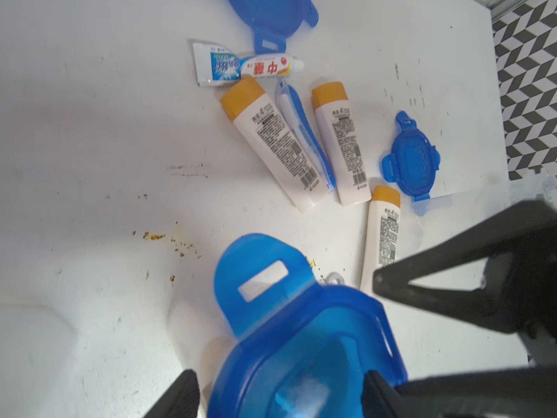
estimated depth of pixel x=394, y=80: 37.9 cm
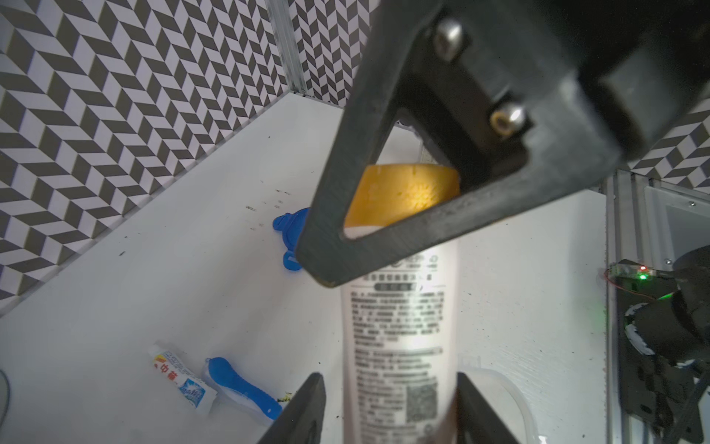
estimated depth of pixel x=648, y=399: 26.4 cm
